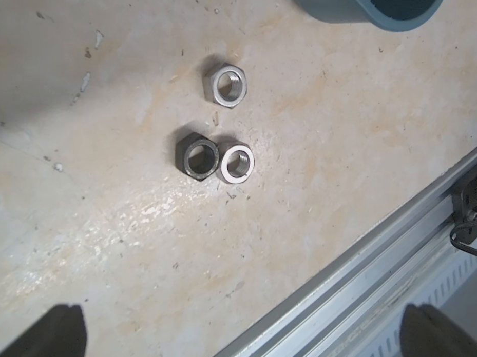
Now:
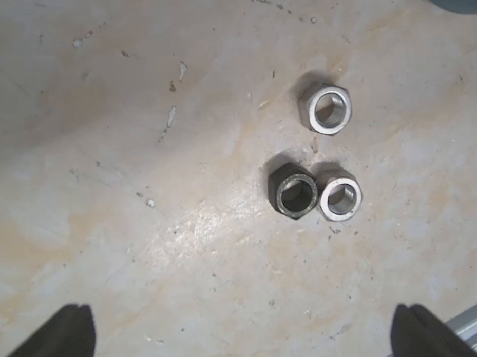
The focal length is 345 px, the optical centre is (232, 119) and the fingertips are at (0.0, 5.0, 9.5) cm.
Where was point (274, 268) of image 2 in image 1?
[178, 232]
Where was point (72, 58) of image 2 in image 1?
out of view
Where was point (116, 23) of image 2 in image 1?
out of view
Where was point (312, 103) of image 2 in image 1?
[215, 78]
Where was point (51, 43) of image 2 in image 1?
out of view
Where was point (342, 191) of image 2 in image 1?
[238, 158]
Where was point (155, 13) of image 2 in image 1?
out of view
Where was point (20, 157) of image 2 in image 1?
out of view
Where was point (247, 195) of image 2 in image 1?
[156, 161]
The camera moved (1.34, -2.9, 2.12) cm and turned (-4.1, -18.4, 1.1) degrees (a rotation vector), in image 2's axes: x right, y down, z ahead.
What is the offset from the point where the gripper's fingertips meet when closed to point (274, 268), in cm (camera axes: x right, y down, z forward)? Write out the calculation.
Same point in image 1: (178, 232)
Lens distortion: small
With the camera's turn undone = (178, 232) rotated by (4.1, 18.4, -1.1) degrees = (292, 205)
Parallax in y = 205 - 268 = -63 px
Pixels from centre = 205 - 119 = 86 px
Depth = (focal length * move down - pixels from centre * move ahead) / parallax = (345 * (-2.9) - 86 * 2.12) / (-63) = (-1000.5 - 182.32) / (-63) = -1182.82 / (-63) = 18.8 cm
Right of the camera ≈ 2.3 cm
Down from the camera ≈ 7.5 cm
Offset = (right, down, depth) - fingertips = (2.3, 7.5, 18.8) - (0.0, 5.0, 9.5) = (2.3, 2.5, 9.3) cm
Between the fingers? no
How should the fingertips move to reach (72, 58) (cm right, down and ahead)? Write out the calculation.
Same point in image 1: out of view, so can't triangulate
Depth ≈ 15.6 cm
Right of the camera ≈ -7.3 cm
Down from the camera ≈ -2.6 cm
Offset = (right, down, depth) - fingertips = (-7.3, -2.6, 15.6) - (0.0, 5.0, 9.5) = (-7.3, -7.6, 6.1) cm
Between the fingers? no
